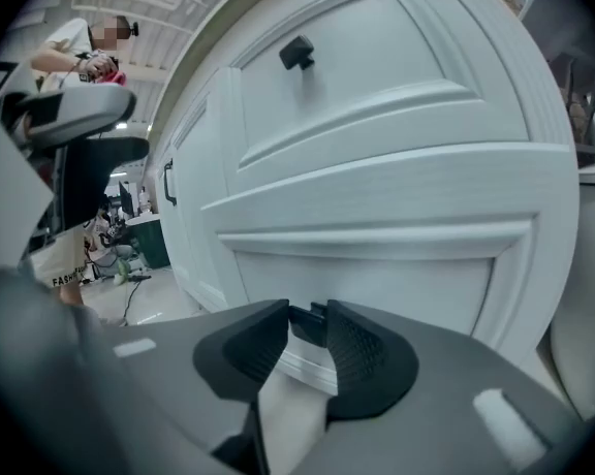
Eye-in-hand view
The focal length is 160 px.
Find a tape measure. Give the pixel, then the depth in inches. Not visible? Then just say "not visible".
not visible
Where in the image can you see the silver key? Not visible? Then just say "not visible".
not visible
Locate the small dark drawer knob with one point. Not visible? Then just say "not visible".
[307, 320]
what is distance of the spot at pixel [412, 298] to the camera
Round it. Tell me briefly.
The depth of the spot at pixel [412, 298] is 4 inches.
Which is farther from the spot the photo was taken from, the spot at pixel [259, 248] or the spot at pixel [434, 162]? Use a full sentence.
When the spot at pixel [259, 248] and the spot at pixel [434, 162] are compared by camera distance, the farther is the spot at pixel [259, 248].
